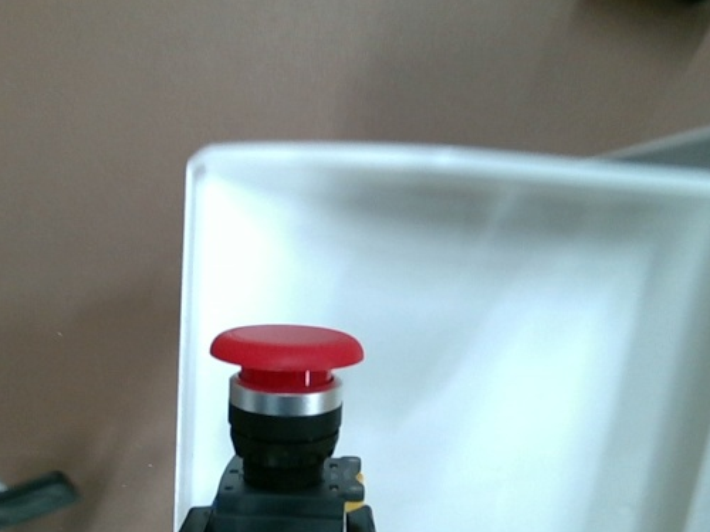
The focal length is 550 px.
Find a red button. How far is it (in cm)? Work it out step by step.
Pixel: (286, 359)
Edges: (217, 358), (362, 358)
Span in pixels = 362 - 217 = 145 px
Real span ~ 3.6 cm
Depth = focal length * real span / span in pixels = 550 * 3.6 / 145 = 13.7 cm
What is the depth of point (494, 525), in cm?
23.6
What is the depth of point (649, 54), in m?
0.33
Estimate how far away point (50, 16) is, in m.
0.32
